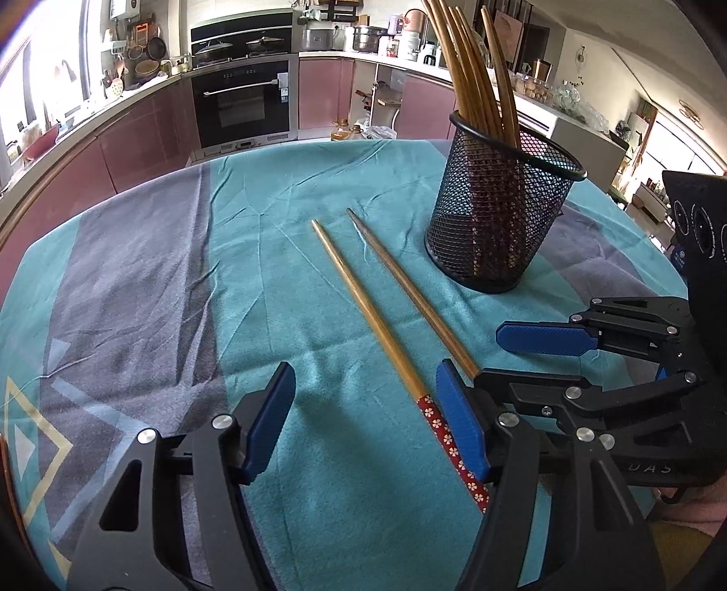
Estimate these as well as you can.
Is the spot at 242,374 or the spot at 437,491 the nearer one?
=> The nearer one is the spot at 437,491.
Please report the distance between the lens and the chopsticks near 364,300.
=> The camera is 0.157 m from the chopsticks near 364,300.
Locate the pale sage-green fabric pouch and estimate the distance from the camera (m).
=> I can't tell, because I don't see any pale sage-green fabric pouch.
Is the spot at 223,276 farther from the camera than the spot at 398,488?
=> Yes
Checking: how far is the cloth near 318,478 from my camera right now?
=> Close to 0.098 m.
